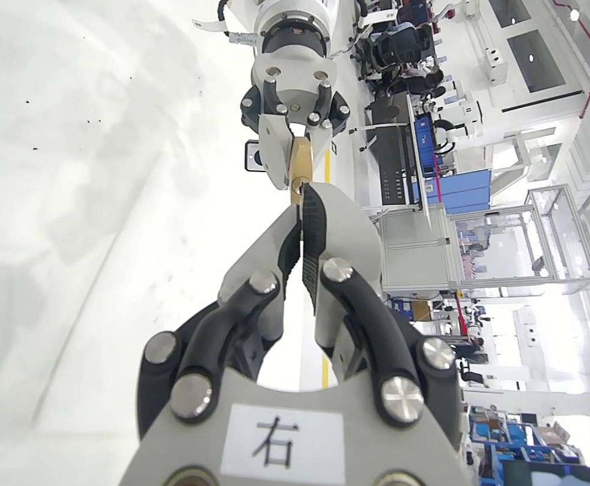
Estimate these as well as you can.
In three-dimensional space, how far apart are the spot at pixel 510,33 and the spot at pixel 544,360?
Options: 675 cm | 149 cm | 317 cm
-> 675 cm
camera distance: the spot at pixel 544,360 less than the spot at pixel 228,149?
Options: No | Yes
-> No
Tell me how far it is between the spot at pixel 512,99 and the spot at pixel 217,243.
Options: 751 cm | 1578 cm
-> 751 cm
What distance separates the spot at pixel 512,99 from the camera?
Options: 317 cm | 545 cm
-> 545 cm
The spot at pixel 530,402 is how far from the camera?
Options: 2543 cm | 916 cm | 1527 cm | 550 cm
-> 550 cm
